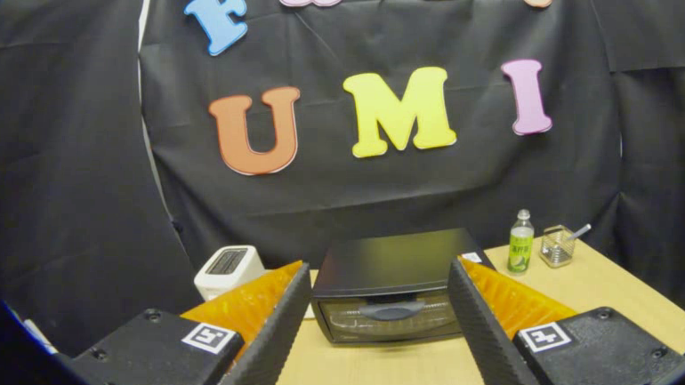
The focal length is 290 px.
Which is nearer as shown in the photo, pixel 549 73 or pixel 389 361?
pixel 389 361

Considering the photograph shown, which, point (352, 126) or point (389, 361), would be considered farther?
point (352, 126)

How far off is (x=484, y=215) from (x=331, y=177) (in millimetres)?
568

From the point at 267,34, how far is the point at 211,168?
0.577m

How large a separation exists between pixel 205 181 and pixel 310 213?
1.335 feet

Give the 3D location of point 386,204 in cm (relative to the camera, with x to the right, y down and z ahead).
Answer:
(14.7, 4.6, 96.1)

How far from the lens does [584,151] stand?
2.750 feet

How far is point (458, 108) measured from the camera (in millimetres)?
863

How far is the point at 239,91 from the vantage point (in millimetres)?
892

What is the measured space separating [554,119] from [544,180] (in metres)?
0.279

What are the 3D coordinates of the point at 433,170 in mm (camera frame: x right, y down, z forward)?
(304, -82, 925)

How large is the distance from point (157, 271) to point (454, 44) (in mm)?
1424

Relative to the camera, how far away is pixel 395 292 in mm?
469

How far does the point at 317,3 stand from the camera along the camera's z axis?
783 millimetres

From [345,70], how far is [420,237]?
0.642 metres

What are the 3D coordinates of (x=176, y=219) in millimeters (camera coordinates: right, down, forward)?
(-657, 144, 989)

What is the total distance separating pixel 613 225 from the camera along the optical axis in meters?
0.855

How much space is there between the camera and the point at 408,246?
0.611 metres

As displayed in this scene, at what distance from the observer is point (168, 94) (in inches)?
34.19

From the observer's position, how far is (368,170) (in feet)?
3.096

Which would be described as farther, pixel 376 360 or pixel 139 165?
pixel 139 165
